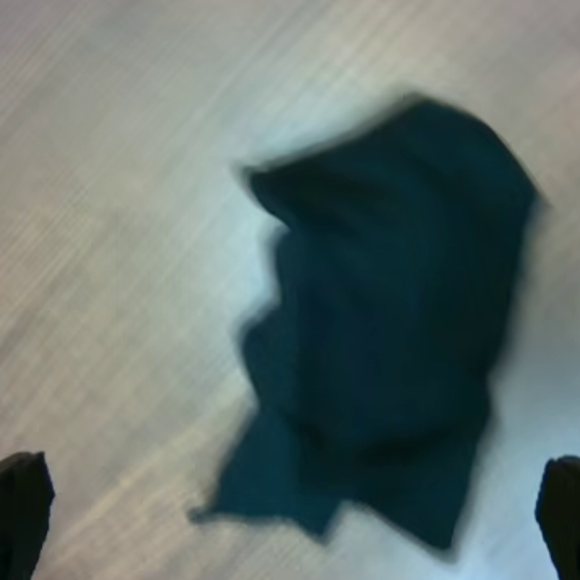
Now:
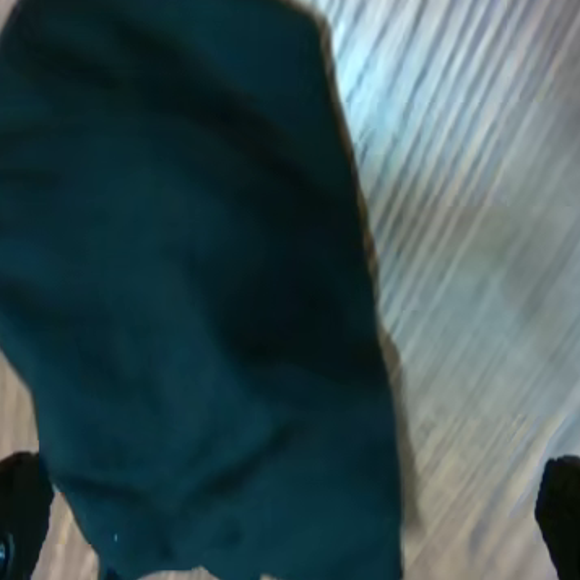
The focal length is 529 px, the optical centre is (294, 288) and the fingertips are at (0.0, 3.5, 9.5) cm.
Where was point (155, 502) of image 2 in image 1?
[328, 450]
